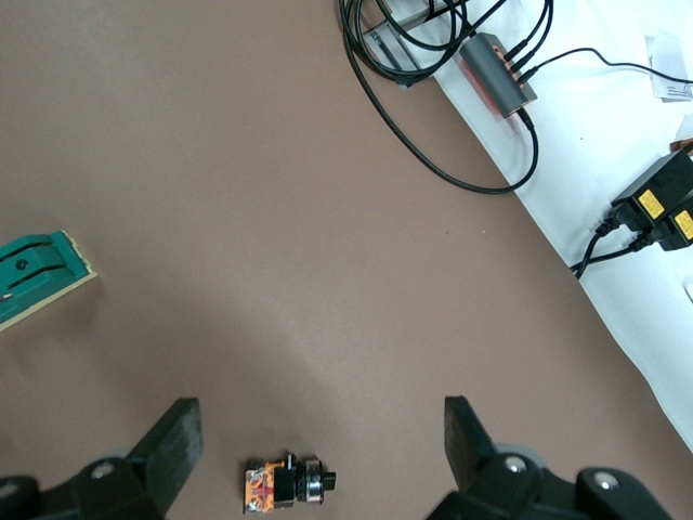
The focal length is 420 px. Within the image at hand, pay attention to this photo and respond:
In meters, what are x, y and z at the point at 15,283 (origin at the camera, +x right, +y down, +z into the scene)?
(-0.253, 0.016, 0.315)

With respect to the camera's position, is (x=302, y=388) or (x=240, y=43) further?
(x=240, y=43)

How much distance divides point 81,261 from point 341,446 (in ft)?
0.921

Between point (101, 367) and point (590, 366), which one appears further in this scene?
point (590, 366)

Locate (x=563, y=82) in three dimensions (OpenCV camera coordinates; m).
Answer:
(0.263, -0.220, 0.510)

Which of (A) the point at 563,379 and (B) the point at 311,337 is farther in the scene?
(A) the point at 563,379

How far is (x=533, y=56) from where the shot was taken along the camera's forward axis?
501 mm

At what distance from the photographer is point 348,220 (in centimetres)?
42.4

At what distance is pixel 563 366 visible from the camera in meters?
0.447

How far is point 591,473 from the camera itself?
99mm

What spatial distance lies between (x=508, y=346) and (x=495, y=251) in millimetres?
101

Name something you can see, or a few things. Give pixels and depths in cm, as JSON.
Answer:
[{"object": "small orange-and-black push button", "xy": [284, 483], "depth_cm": 34.6}]

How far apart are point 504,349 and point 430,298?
9.6 centimetres

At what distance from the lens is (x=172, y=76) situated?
411 mm

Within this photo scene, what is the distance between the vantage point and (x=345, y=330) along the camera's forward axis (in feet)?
1.333

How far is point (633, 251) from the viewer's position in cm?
48.7

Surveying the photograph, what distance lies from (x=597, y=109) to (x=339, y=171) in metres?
0.342

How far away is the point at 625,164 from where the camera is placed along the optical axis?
510 millimetres
